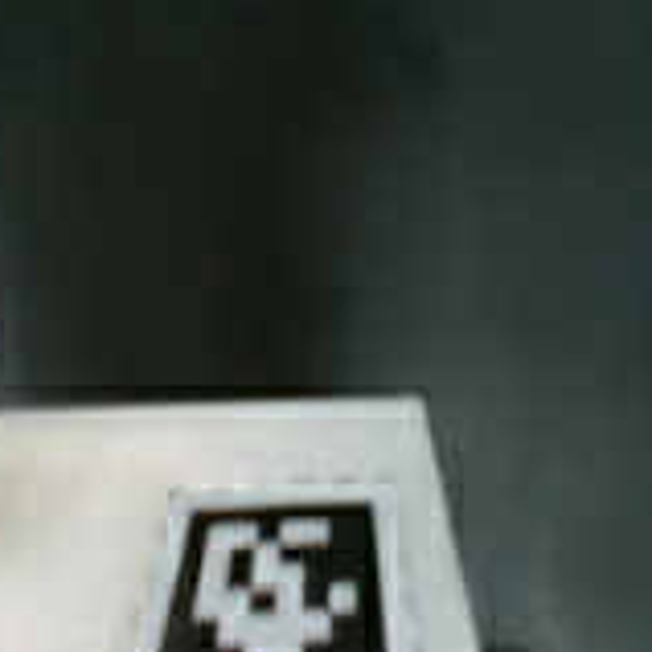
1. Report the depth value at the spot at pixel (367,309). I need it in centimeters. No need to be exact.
Approx. 13 centimeters.
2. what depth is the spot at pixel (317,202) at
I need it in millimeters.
Approx. 127 millimeters.
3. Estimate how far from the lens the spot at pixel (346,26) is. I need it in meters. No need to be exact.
Approx. 0.12 meters.
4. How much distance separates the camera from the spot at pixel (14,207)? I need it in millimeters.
Approx. 128 millimeters.
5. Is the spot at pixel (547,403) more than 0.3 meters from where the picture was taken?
No.
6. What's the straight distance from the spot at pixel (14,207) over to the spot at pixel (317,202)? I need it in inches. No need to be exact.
Approx. 2 inches.
